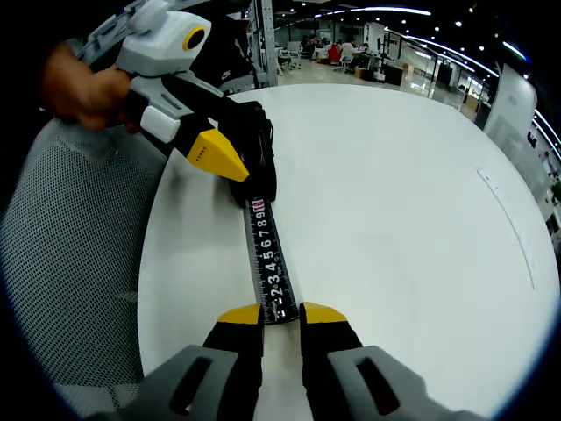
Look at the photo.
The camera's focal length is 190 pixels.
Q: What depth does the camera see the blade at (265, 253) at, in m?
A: 0.139
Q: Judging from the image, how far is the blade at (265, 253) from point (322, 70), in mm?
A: 4886
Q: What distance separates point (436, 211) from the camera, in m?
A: 0.170
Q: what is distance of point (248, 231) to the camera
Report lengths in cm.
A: 16.0
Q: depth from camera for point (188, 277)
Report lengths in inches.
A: 5.7
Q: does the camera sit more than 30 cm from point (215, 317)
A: no
